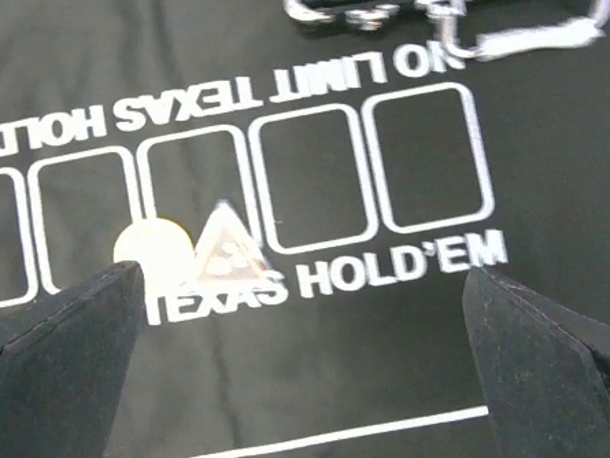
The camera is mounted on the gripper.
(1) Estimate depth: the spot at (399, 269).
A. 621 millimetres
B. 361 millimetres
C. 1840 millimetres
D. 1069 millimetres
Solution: B
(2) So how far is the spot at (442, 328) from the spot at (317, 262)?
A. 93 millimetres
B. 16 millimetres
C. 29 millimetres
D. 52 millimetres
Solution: A
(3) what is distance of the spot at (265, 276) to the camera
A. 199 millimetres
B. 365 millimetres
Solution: B
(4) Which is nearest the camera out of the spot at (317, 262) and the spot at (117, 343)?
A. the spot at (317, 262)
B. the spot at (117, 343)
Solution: B
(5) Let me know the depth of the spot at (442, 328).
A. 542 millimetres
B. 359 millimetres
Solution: B
